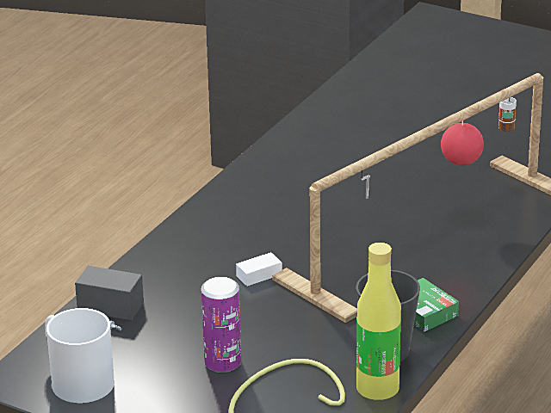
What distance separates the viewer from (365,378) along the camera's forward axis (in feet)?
8.442

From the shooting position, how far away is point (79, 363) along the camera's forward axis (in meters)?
2.554

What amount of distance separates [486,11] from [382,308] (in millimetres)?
2482

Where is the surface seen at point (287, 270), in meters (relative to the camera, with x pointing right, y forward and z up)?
(0.018, 2.846, -0.098)

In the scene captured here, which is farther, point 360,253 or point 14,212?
point 14,212

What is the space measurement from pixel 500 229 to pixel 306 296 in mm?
368

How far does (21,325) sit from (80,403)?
4.412ft

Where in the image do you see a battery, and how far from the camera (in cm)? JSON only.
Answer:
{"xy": [507, 114], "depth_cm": 295.7}

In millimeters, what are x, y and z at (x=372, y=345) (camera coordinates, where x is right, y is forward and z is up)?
(132, 2538, -190)

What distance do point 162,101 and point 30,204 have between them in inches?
22.46

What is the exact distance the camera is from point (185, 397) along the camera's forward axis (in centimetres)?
259.5

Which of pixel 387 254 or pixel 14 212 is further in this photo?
pixel 14 212

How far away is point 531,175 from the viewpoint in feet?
10.077

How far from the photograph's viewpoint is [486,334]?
12.641 feet

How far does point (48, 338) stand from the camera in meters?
2.563

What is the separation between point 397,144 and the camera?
9.163 ft

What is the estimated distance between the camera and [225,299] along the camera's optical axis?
257.5 centimetres

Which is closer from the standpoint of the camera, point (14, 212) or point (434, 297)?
point (434, 297)
